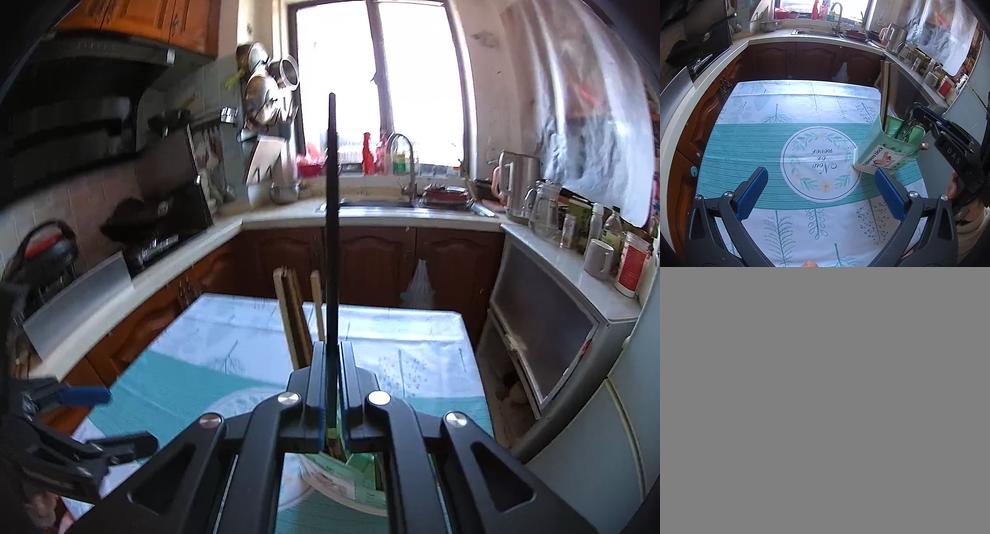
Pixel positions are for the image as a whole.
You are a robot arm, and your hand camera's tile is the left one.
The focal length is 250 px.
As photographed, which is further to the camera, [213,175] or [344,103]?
[344,103]

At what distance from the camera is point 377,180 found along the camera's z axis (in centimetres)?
135.0

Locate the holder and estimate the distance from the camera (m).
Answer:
(343,477), 0.149 m

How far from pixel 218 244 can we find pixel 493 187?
1.25 m

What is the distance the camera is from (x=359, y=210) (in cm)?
102.3

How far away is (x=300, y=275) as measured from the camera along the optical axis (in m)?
1.08

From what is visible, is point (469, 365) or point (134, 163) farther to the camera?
point (134, 163)

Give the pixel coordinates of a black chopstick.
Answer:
(331,231)

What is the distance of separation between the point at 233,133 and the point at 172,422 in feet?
3.87

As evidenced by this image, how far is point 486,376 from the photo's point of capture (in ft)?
3.05

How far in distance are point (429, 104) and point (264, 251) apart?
1312 millimetres

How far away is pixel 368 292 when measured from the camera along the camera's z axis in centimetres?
106.1

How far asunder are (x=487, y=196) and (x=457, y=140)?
17.36 inches

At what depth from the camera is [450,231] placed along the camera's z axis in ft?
2.89

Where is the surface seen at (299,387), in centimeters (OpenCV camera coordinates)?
(-1.2, 3.9, 8.8)

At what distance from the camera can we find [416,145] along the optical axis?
1.30 m

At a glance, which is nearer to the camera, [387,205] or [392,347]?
[392,347]

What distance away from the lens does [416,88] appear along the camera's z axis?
1.13 meters

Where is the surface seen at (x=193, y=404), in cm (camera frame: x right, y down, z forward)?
(-22.2, 19.8, 33.1)
